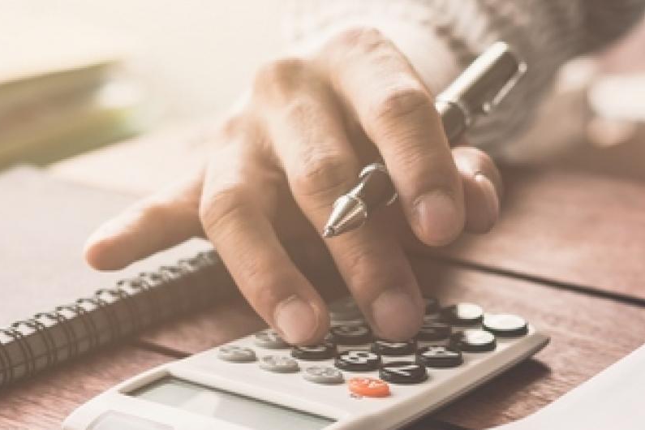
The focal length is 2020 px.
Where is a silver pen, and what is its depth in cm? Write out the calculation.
Location: (455, 125)
Opposite edges: (324, 237), (514, 55)
Span in pixels = √((514 - 324)² + (237 - 55)²) = 263 px
True span ≈ 9.7 cm
Distance = focal length · true span / span in pixels = 2020 · 9.7 / 263 = 74.5 cm
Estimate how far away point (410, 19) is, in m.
0.88
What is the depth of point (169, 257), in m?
0.72
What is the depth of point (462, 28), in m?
0.87
